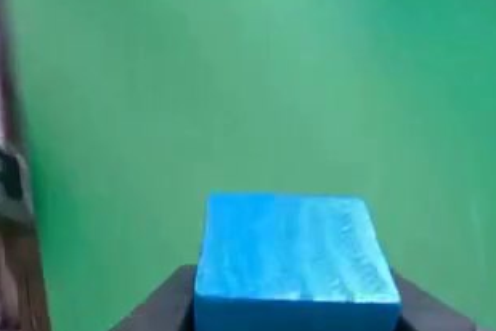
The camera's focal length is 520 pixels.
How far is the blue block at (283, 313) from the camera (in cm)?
7.7
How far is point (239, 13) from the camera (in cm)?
28.4
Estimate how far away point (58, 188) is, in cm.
29.3
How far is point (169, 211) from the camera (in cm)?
25.7
